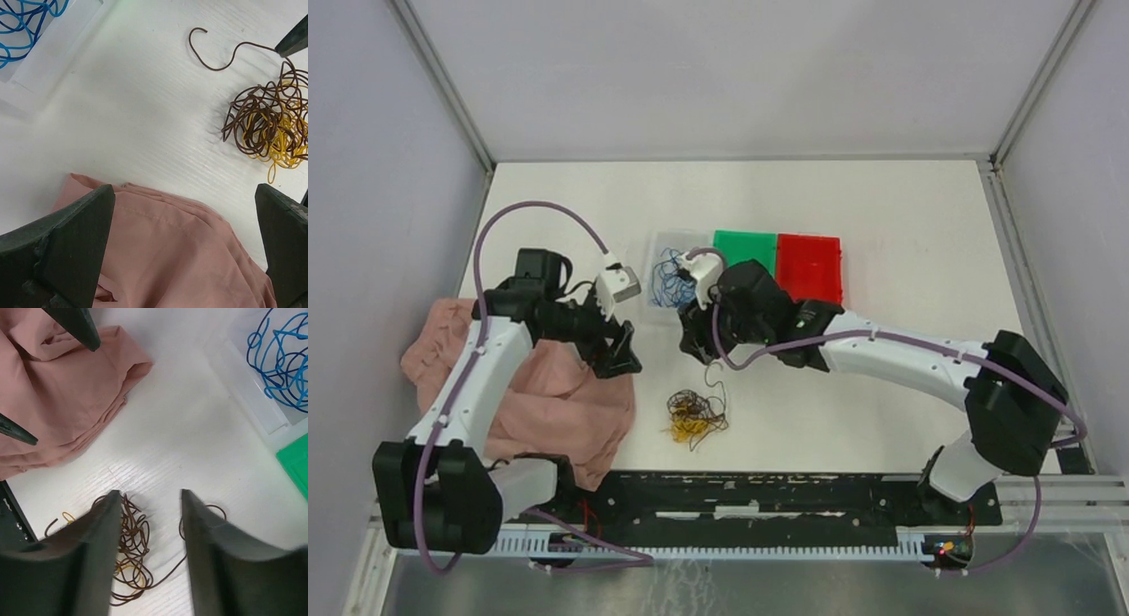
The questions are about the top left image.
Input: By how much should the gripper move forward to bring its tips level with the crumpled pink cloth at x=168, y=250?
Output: 1.7 cm
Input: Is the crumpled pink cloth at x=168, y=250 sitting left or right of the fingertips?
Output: left
